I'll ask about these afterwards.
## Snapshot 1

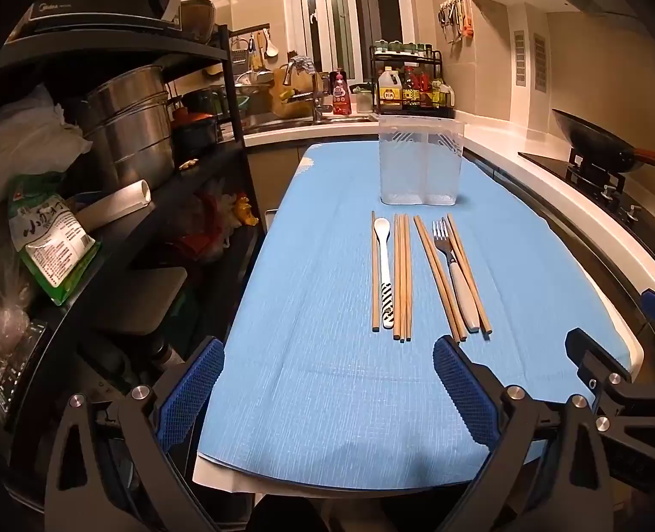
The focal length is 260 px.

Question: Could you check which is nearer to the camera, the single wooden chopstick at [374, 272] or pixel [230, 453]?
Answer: pixel [230, 453]

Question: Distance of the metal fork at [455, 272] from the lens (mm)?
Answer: roughly 280 millimetres

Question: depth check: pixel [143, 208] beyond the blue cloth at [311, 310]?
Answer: yes

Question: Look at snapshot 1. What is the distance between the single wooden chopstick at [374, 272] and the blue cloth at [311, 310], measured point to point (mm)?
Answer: roughly 88 millimetres

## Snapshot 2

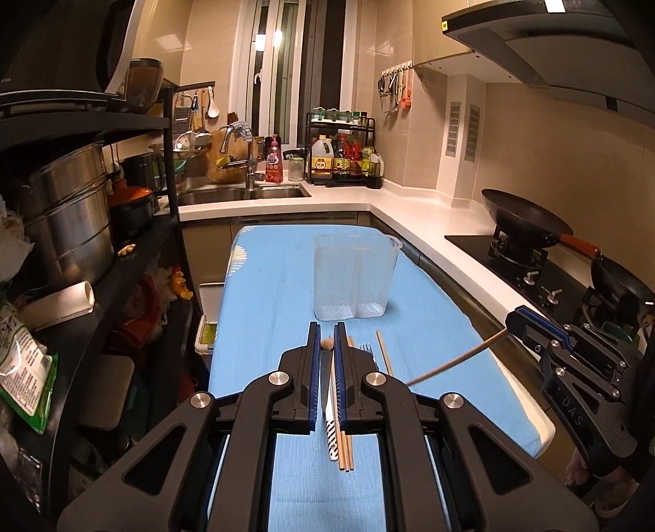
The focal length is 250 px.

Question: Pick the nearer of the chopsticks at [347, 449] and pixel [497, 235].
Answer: the chopsticks at [347, 449]

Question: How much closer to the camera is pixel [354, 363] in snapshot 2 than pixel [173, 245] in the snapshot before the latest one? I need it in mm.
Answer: 558 millimetres

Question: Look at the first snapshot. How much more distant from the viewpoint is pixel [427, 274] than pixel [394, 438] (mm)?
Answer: roughly 137 millimetres

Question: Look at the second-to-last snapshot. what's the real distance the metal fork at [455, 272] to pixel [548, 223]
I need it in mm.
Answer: roughly 379 millimetres

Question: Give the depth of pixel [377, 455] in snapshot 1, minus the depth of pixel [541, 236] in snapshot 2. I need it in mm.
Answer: -348 millimetres

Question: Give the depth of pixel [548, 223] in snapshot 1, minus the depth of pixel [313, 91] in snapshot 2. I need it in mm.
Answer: -897 millimetres

